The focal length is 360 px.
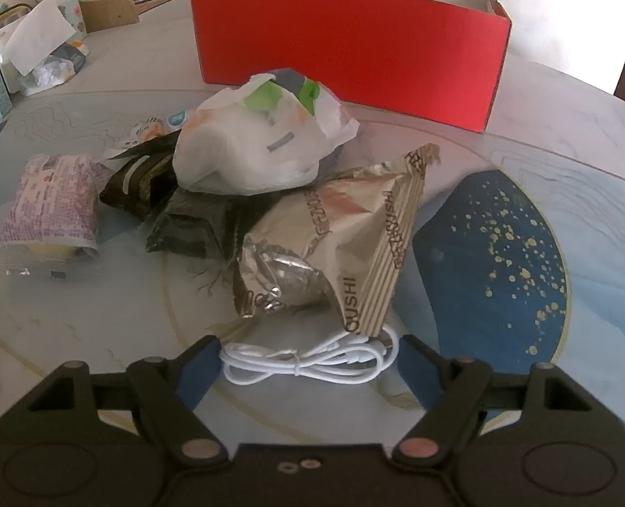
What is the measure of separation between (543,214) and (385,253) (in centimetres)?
14.6

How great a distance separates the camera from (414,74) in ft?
0.818

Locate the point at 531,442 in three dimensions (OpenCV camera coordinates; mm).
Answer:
(39, 34, 51)

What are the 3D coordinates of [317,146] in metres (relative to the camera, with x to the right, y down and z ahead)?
(0.002, -0.051, 0.171)

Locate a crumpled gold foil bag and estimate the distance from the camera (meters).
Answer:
[335, 255], 0.138 meters

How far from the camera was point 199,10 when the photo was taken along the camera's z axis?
0.259 metres

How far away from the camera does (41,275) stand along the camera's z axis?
0.577 ft

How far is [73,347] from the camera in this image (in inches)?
5.90

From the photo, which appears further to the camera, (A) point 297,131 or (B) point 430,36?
(B) point 430,36

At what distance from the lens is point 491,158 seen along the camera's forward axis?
24.7cm

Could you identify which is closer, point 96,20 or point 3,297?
point 3,297

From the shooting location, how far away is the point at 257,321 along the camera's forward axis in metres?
0.160

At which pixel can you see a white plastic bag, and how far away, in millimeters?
[255,151], 162 millimeters

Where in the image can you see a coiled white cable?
(305, 359)

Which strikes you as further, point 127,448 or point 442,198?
point 442,198

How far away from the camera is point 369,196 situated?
156 mm

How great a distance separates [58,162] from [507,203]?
281mm

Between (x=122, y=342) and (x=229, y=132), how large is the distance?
0.110m

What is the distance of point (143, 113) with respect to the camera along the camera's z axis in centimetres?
29.4

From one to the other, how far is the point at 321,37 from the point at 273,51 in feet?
0.150
